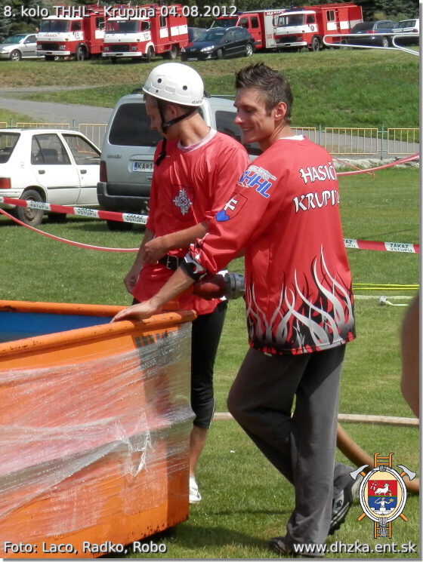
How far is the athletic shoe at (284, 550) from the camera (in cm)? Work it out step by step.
Opposite edges: (271, 538), (315, 558)
True span across the line of sight ≈ 17.5 cm
Span in the image = √((315 − 271)² + (558 − 538)²) = 48 px
Focal length ≈ 1190 px
Distance = focal length × true span ÷ span in the image = 1190 × 17.5 ÷ 48 = 433.9 cm
